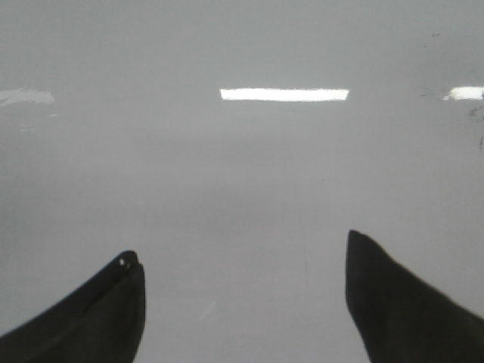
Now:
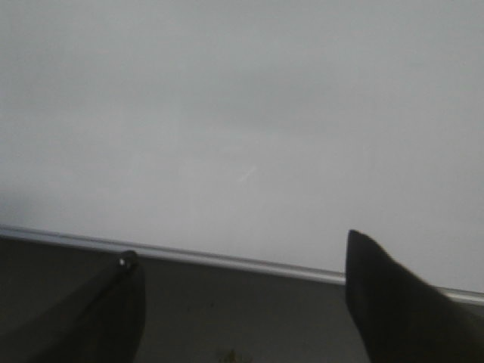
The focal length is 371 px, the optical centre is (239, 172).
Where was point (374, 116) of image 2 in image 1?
[296, 227]
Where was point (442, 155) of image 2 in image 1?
hidden
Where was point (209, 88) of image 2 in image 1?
[156, 214]
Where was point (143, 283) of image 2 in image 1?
on the gripper
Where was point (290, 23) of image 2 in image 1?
[219, 159]
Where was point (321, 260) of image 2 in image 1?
out of view
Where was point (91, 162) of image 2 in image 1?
[41, 295]
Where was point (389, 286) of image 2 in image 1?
on the gripper
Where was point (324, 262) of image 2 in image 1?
out of view
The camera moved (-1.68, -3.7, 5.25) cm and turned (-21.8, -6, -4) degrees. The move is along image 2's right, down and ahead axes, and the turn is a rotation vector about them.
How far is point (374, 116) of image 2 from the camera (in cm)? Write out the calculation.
Match in image 1: (296, 227)
Lens distortion: small
Corrected for the turn = (296, 227) rotated by (21.8, 6, 4) degrees = (339, 89)
Shift in x = 339 - 374 = -35 px
Pixels from centre = 339 - 239 = 100 px
Depth = (focal length × move right - pixels from centre × move ahead) / shift = (371 × (-1.68) - 100 × 5.25) / (-35) = (-623.28 - 525) / (-35) = -1148.28 / (-35) = 32.8 cm
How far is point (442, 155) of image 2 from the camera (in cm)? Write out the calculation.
Match in image 1: hidden, so can't triangulate
Depth by eye ≈ 34.4 cm
